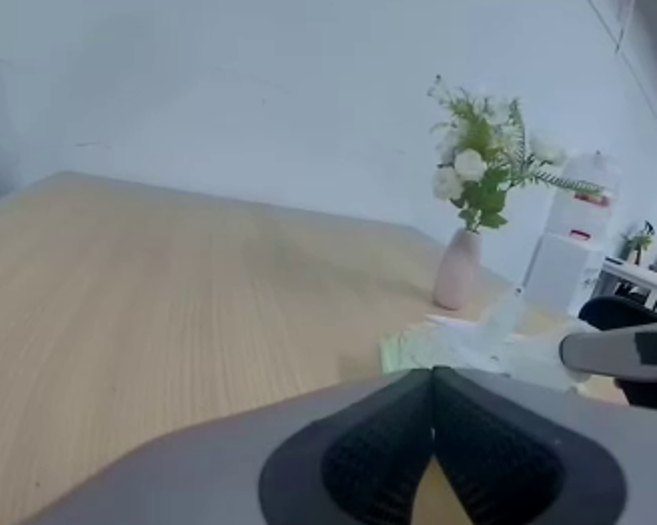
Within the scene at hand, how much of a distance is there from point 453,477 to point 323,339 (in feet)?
0.75

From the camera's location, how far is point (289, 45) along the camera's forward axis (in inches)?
26.24

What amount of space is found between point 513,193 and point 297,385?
1257mm

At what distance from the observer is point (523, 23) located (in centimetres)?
78.1

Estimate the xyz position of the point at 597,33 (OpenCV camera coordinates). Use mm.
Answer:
(1315, -1220, 875)

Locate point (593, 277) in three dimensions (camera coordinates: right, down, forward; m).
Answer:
(1.312, 0.115, 1.138)

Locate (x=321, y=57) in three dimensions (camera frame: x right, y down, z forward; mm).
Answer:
(-47, -523, 698)

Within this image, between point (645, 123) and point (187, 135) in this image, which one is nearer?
point (187, 135)

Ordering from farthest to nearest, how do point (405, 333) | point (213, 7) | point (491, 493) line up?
1. point (213, 7)
2. point (405, 333)
3. point (491, 493)

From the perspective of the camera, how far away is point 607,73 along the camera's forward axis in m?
1.00

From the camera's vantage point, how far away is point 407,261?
612 millimetres

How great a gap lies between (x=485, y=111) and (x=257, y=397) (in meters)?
0.34

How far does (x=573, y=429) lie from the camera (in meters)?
0.05

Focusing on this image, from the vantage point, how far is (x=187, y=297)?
1.097 ft

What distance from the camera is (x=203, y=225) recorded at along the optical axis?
21.59 inches

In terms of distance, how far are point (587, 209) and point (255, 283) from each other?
4.939 feet

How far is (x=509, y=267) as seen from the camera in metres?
1.29

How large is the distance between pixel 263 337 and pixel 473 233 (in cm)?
30.4

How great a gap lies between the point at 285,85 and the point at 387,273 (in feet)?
1.78

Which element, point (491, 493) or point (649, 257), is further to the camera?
point (649, 257)

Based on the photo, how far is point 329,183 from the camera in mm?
847

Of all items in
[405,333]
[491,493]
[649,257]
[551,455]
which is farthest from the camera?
[649,257]

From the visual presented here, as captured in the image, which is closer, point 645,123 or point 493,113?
point 493,113
